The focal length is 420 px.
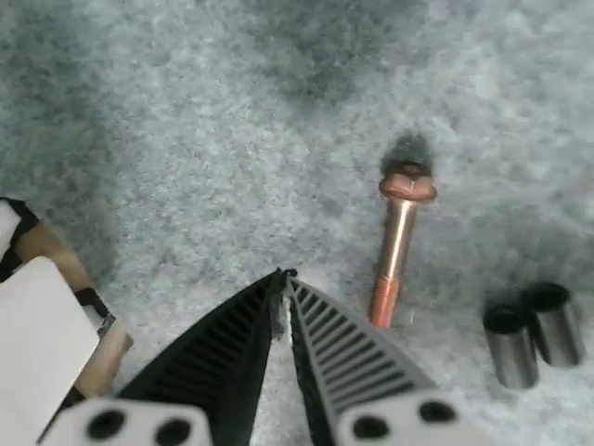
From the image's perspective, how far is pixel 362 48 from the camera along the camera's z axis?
0.143 meters

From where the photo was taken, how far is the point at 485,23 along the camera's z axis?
0.464ft

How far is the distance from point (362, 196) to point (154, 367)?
0.103 meters

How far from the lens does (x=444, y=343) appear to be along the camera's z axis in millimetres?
197

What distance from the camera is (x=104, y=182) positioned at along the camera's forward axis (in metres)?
0.161

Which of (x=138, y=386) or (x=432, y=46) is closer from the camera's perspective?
(x=138, y=386)

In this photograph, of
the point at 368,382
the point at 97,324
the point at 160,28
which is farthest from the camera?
the point at 97,324

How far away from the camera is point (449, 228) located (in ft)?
0.565

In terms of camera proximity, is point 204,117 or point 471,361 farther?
point 471,361

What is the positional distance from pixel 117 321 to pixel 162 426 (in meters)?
0.125

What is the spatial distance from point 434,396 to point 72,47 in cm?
15.0

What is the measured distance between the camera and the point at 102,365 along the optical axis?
200 mm

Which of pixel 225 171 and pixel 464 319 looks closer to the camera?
pixel 225 171

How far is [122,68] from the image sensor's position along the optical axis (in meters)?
0.145

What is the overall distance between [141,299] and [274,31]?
12.2 cm

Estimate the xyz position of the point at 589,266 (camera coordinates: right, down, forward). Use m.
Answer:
(0.127, 0.019, 0.181)

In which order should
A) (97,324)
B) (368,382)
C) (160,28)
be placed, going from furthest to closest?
(97,324) > (160,28) > (368,382)

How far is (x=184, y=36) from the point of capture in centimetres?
14.1

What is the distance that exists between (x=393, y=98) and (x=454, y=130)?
0.026 m

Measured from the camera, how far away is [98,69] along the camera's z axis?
0.145 metres

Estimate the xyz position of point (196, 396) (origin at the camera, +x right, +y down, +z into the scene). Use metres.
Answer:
(-0.020, 0.035, 0.085)

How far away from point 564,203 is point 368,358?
0.126m

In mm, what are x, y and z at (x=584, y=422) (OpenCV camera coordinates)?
(153, 106, 220)
